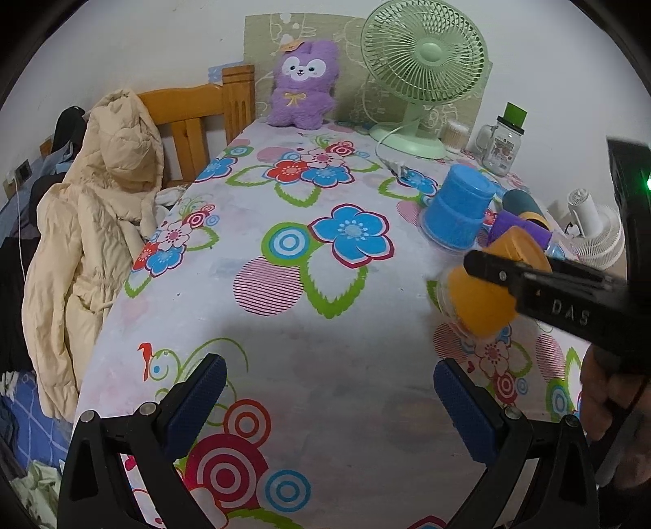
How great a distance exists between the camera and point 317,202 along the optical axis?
0.910ft

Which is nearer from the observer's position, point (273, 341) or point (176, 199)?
point (273, 341)

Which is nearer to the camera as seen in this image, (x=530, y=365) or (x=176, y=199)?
(x=530, y=365)

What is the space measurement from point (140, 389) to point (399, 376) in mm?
187

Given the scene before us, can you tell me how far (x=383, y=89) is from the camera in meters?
0.450

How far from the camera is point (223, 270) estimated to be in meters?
0.204

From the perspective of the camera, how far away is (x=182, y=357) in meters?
0.152

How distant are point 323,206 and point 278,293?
0.127 metres

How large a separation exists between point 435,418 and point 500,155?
1.885ft

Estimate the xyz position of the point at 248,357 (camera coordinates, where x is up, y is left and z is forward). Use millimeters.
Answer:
(-50, 54, 160)

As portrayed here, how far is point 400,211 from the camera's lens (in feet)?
0.934

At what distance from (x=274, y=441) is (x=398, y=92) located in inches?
19.42

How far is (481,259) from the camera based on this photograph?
140 mm

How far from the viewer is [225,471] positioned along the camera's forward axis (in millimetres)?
110

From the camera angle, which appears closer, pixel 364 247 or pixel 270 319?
pixel 270 319

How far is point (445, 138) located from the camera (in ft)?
1.568

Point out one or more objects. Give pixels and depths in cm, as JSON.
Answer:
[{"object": "bench", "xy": [284, 326], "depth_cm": 17.9}]

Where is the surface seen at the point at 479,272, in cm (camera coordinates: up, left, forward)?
(0.7, -9.8, 14.1)
